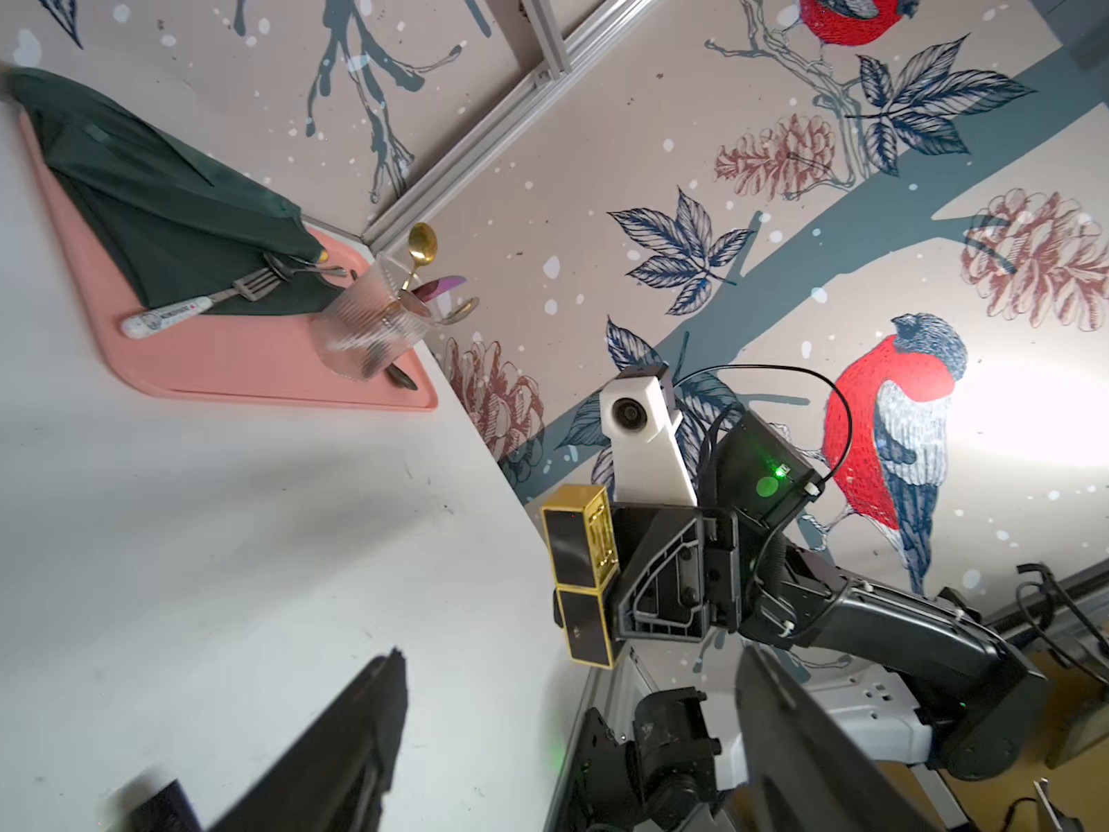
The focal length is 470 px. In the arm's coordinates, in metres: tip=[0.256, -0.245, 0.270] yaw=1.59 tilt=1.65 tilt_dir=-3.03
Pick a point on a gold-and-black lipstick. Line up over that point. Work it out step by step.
Gold-and-black lipstick: pixel (578, 554)
Going straight down, the gripper lands: below the picture
Gap right in the picture ≈ 0.036 m
Gap up in the picture ≈ 0.094 m
Picture right, in the arm's axes = (cos(yaw), sin(yaw)) = (cos(1.59), sin(1.59)) = (-0.019, 1.000)
Picture up, in the arm's axes = (-sin(yaw), cos(yaw)) = (-1.000, -0.019)
Move = gap right × picture right + gap up × picture up = 0.036 × (-0.019, 1.000) + 0.094 × (-1.000, -0.019) = (-0.095, 0.034) m
Target = tip + move = (0.256, -0.245) + (-0.095, 0.034) = (0.161, -0.211) m
Distance to move = √((-0.095)² + 0.034²) = 0.101 m
Lined up before moving (within 0.02 m)? 0.101 ≥ 0.02, so no
